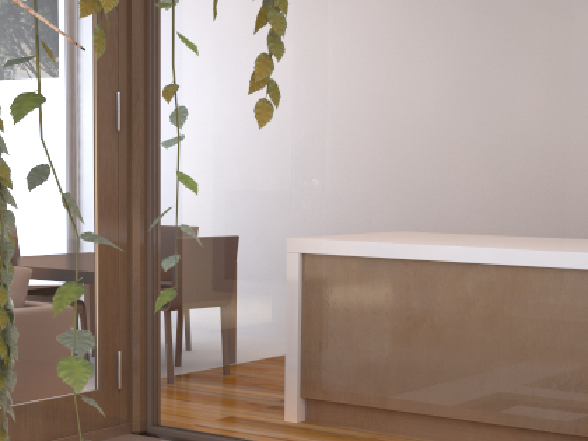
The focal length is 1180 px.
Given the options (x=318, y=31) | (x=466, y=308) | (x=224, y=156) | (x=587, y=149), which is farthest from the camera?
(x=224, y=156)

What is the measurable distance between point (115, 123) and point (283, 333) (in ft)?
3.47

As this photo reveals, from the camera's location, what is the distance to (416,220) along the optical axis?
3.95 metres

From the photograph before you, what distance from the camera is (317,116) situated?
13.8 feet

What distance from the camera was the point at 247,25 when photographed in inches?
173

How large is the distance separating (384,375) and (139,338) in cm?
114

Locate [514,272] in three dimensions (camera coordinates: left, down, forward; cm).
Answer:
(-70, 16, 371)

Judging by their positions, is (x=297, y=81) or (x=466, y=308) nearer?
(x=466, y=308)

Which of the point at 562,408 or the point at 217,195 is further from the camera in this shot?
the point at 217,195

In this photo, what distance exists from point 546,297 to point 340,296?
0.82m

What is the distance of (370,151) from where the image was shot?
4.07 meters

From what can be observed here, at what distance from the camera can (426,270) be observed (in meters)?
3.93

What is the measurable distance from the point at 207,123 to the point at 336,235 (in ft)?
2.40

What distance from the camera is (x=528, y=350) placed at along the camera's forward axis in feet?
12.1

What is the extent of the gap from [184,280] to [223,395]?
474 millimetres

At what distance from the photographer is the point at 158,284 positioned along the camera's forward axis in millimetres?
4727

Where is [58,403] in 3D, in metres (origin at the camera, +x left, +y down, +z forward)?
(0.85, 0.69, 4.48)

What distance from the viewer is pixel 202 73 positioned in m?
4.55

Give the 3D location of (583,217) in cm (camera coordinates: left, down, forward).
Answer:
(-88, -1, 356)

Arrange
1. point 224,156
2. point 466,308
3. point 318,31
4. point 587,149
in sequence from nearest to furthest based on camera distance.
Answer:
point 587,149, point 466,308, point 318,31, point 224,156

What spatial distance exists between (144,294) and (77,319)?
30 centimetres

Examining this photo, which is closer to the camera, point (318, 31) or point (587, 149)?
point (587, 149)

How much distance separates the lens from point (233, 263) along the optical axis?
4.48 m
